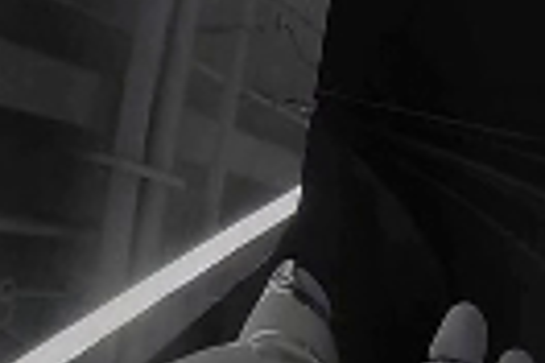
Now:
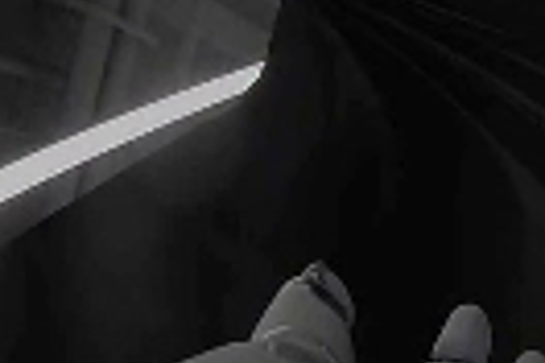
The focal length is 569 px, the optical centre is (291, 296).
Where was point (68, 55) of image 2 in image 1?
[98, 208]
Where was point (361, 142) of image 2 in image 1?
[408, 286]
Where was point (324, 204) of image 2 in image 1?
[376, 359]
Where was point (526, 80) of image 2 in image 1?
out of view
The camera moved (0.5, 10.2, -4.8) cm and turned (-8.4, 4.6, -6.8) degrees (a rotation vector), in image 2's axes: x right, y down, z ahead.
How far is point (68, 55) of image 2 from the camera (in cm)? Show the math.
Match in image 1: (98, 208)
Lens distortion: too large to triangulate
Depth by eye: about 234.3 cm
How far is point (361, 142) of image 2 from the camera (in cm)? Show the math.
Match in image 1: (408, 286)
Lens distortion: too large to triangulate
Depth by eye: about 117.1 cm
